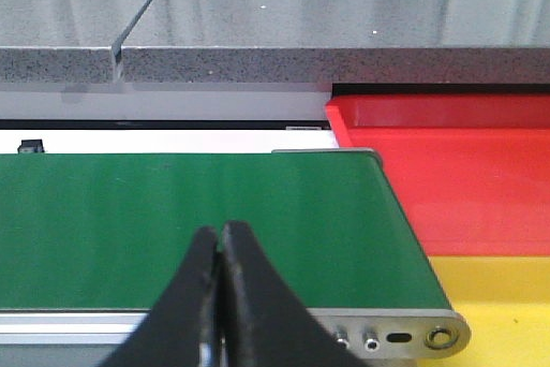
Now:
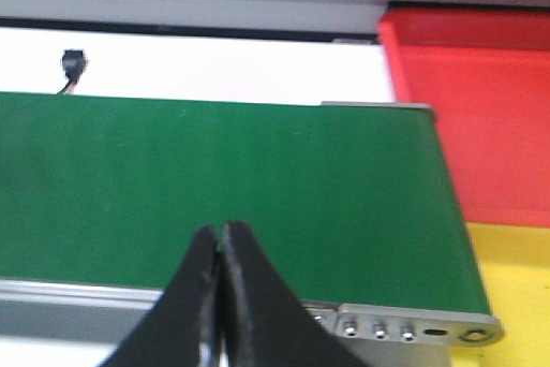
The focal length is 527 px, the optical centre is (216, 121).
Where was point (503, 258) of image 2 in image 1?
[469, 295]
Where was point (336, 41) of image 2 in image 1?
[287, 128]
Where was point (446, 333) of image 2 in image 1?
[410, 337]
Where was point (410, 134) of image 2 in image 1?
[358, 170]
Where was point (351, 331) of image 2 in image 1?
hidden
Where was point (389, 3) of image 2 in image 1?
[333, 88]
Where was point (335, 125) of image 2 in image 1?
[285, 166]
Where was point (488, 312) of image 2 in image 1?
[448, 307]
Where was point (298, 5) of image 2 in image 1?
[251, 94]
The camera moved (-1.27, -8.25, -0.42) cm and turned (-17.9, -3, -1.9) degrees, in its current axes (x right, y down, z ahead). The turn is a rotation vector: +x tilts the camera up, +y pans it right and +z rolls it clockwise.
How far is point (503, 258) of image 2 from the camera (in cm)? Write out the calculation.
Match in image 1: (469, 295)
Lens distortion: small
Without the rotation = (469, 295) rotated by (17.9, 3, 1.9) degrees = (486, 135)
Shift in y = 135 − 258 = -123 px
Pixels from centre = 135 − 121 = 14 px
Depth = (focal length × move down − pixels from centre × move ahead) / shift = (527 × (-8.25) − 14 × (-0.42)) / (-123) = (-4347.75 − (-5.88)) / (-123) = -4341.87 / (-123) = 35.3 cm
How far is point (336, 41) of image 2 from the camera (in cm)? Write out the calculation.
Match in image 1: (287, 128)
Lens distortion: small
Without the rotation = (287, 128) rotated by (17.9, 3, 1.9) degrees = (322, -39)
Shift in y = -39 − 41 = -80 px
Pixels from centre = -39 − 121 = -160 px
Depth = (focal length × move down − pixels from centre × move ahead) / shift = (527 × (-8.25) − (-160) × (-0.42)) / (-80) = (-4347.75 − 67.2) / (-80) = -4414.95 / (-80) = 55.2 cm
